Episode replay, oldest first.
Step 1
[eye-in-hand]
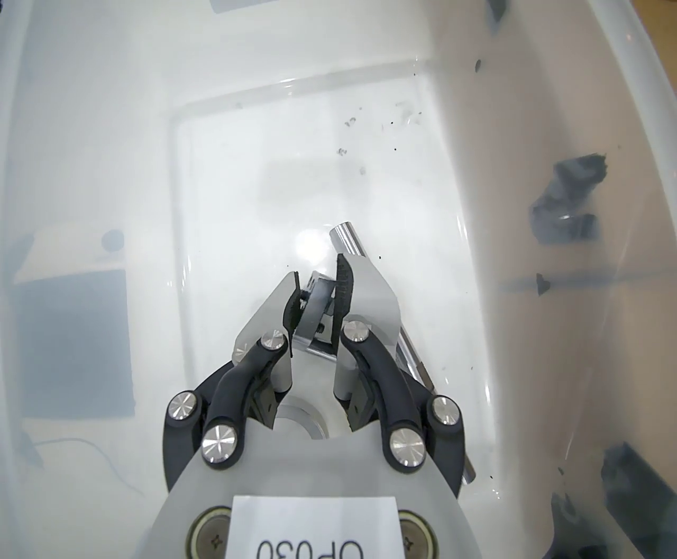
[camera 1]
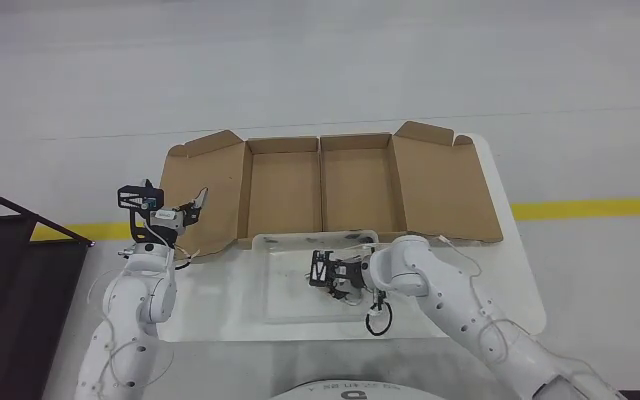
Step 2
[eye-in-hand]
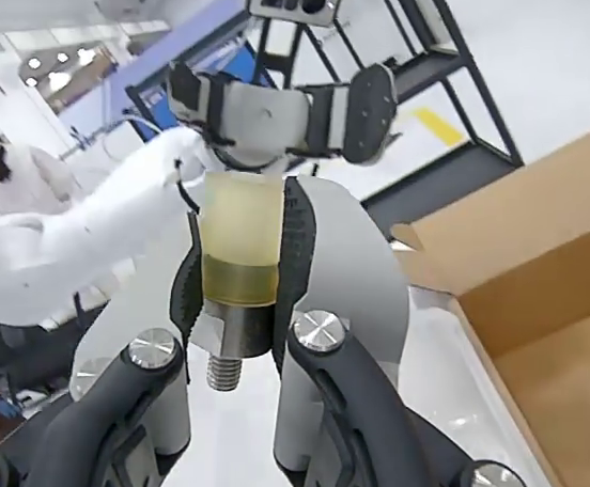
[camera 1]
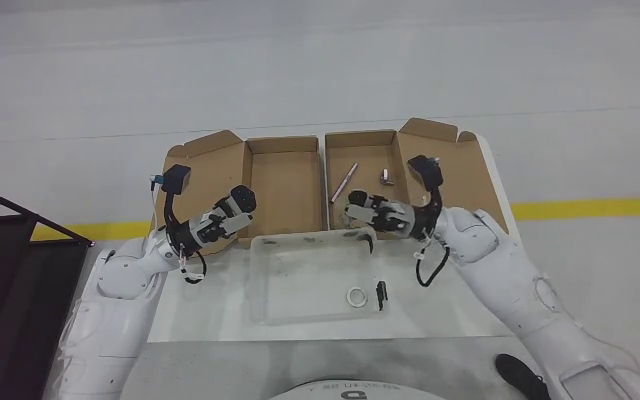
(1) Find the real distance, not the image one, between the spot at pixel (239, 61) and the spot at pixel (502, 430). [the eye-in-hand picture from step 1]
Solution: 28.5 centimetres.
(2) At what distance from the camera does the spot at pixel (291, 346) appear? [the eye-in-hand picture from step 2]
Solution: 9.1 centimetres.
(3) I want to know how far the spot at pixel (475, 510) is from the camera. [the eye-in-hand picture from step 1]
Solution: 13.7 centimetres.
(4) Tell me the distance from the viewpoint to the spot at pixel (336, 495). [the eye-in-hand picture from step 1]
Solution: 5.3 centimetres.
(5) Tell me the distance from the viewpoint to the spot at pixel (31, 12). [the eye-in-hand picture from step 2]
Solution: 562.5 centimetres.
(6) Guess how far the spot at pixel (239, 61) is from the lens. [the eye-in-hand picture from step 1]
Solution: 16.9 centimetres.
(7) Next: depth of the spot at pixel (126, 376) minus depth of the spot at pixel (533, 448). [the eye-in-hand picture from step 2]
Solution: -17.9 centimetres.
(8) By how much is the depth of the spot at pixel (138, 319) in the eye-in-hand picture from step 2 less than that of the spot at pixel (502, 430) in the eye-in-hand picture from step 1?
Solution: 4.3 centimetres.
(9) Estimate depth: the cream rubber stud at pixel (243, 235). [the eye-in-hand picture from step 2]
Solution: 11.8 centimetres.
